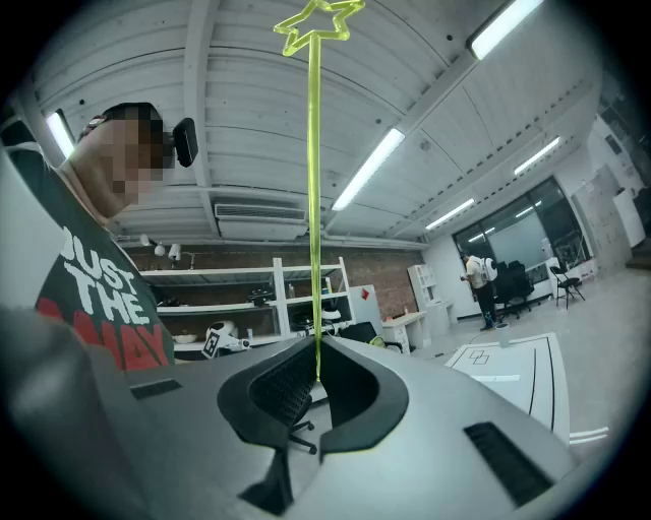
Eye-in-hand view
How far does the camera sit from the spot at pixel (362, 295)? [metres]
2.42

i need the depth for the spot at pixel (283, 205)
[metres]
2.31

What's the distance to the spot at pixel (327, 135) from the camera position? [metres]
1.37

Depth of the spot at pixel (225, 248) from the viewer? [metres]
2.36

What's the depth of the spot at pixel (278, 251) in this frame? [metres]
2.75

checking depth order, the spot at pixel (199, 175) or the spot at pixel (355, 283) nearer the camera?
spot at pixel (199, 175)

